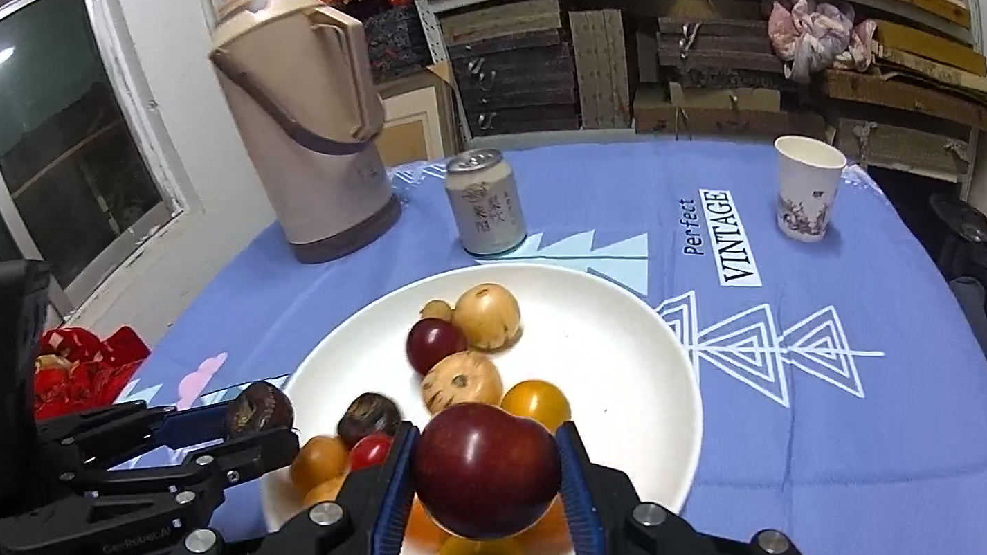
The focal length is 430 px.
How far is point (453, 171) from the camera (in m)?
0.362
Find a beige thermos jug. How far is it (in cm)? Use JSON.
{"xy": [311, 130], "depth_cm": 37.4}
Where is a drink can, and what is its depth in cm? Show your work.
Location: (486, 203)
Opposite edges: (452, 210), (519, 194)
Apparent size = sqrt((519 - 452)**2 + (210 - 194)**2) = 69 px
Real size ~ 6.3 cm
Distance from the camera = focal length * real size / apparent size = 430 * 6.3 / 69 = 39.3 cm
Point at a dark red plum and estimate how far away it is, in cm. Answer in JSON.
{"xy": [488, 469], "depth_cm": 9.9}
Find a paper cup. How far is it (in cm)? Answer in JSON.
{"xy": [806, 189], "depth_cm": 27.6}
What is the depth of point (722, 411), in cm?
22.2
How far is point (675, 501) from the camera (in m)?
0.160
